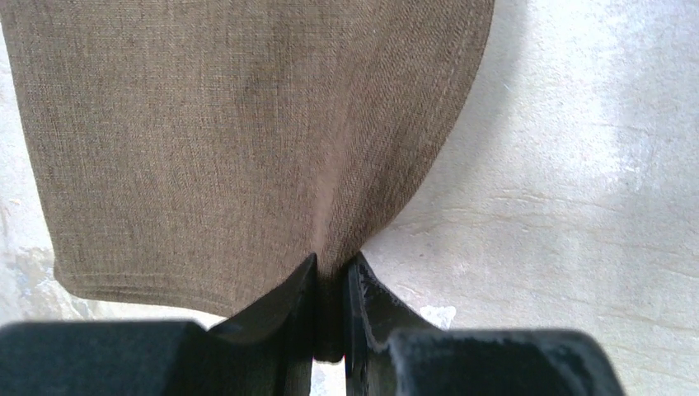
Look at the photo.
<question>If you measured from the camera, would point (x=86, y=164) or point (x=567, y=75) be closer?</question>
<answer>point (x=567, y=75)</answer>
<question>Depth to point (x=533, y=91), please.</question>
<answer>14.3 cm</answer>
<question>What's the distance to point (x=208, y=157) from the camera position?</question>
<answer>17.8 cm</answer>
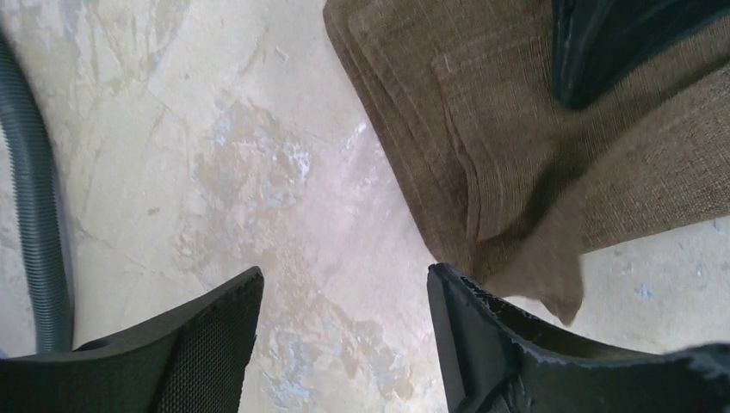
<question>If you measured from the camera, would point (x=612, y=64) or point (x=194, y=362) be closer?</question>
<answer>point (x=194, y=362)</answer>
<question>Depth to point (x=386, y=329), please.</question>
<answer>22.8 cm</answer>
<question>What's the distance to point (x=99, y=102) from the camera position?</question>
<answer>27.0 cm</answer>
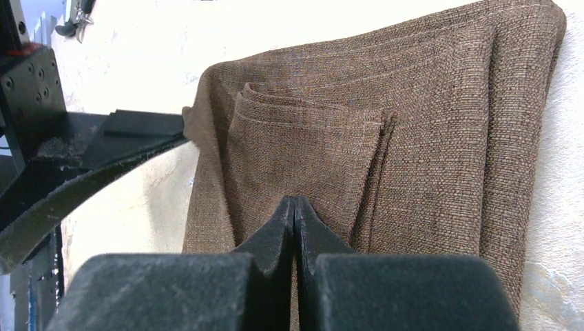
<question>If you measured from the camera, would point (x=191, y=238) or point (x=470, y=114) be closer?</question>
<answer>point (x=470, y=114)</answer>
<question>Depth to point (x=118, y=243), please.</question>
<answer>25.9 cm</answer>
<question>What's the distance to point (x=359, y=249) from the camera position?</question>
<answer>12.9 cm</answer>
